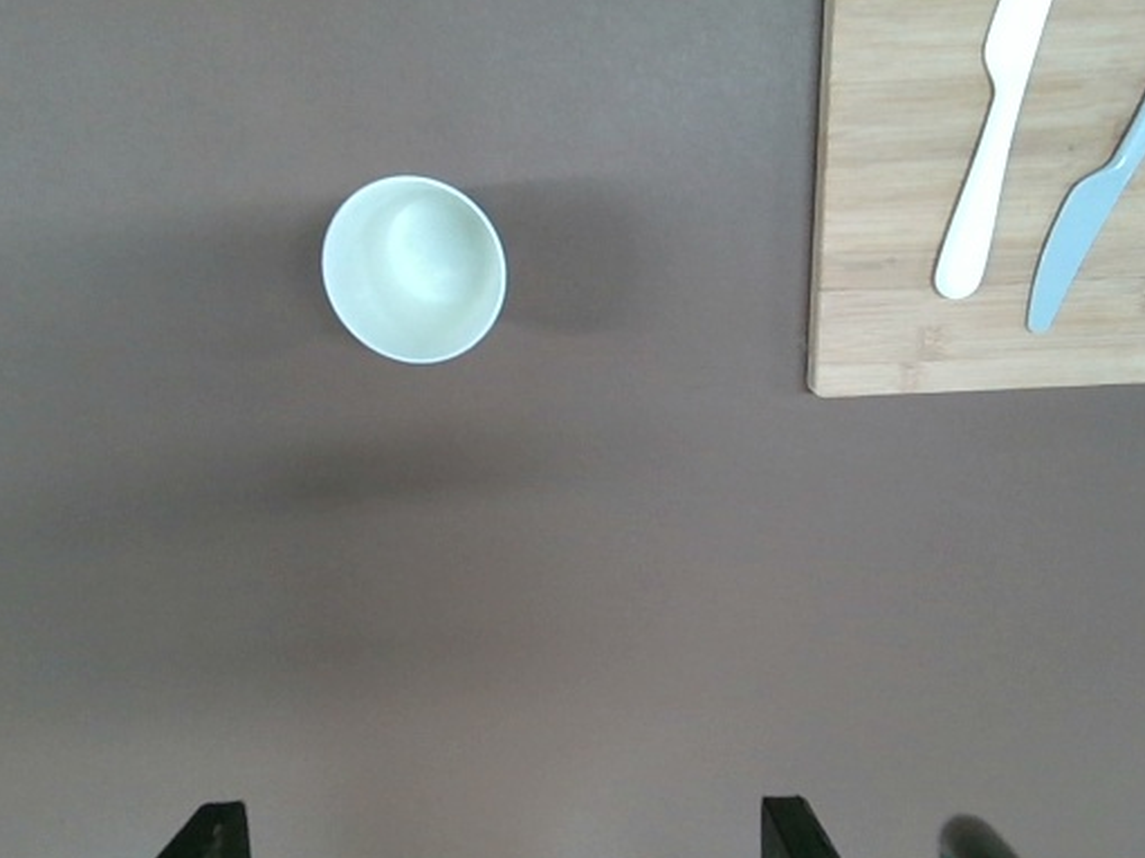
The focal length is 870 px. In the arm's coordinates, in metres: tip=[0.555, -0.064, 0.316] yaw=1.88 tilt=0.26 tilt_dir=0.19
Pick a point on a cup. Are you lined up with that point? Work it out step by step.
Cup: at (414, 266)
Going straight down, the gripper lands at: (552, 388)
Error right in the image ≈ -0.069 m
Error up in the image ≈ 0.064 m
Image right, in the arm's axes = (cos(yaw), sin(yaw)) = (cos(1.88), sin(1.88)) = (-0.304, 0.953)
Image up, in the arm's axes = (-sin(yaw), cos(yaw)) = (-0.953, -0.304)
Move = error right × image right + error up × image up = -0.069 × (-0.304, 0.953) + 0.064 × (-0.953, -0.304) = (-0.040, -0.085) m
New position = tip + move = (0.555, -0.064) + (-0.040, -0.085) = (0.515, -0.149) m
Distance to move = √((-0.040)² + (-0.085)²) = 0.094 m
Lined up (within 0.02 m)? 0.094 ≥ 0.02, so no
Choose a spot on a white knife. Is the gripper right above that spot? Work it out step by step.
White knife: at (1013, 41)
Going straight down, the gripper lands at: (552, 388)
Error right in the image ≈ 0.207 m
Error up in the image ≈ 0.162 m
Image right, in the arm's axes = (cos(yaw), sin(yaw)) = (cos(1.88), sin(1.88)) = (-0.304, 0.953)
Image up, in the arm's axes = (-sin(yaw), cos(yaw)) = (-0.953, -0.304)
Move = error right × image right + error up × image up = 0.207 × (-0.304, 0.953) + 0.162 × (-0.953, -0.304) = (-0.217, 0.148) m
New position = tip + move = (0.555, -0.064) + (-0.217, 0.148) = (0.338, 0.084) m
Distance to move = √((-0.217)² + 0.148²) = 0.263 m
Lined up (within 0.02 m)? 0.263 ≥ 0.02, so no
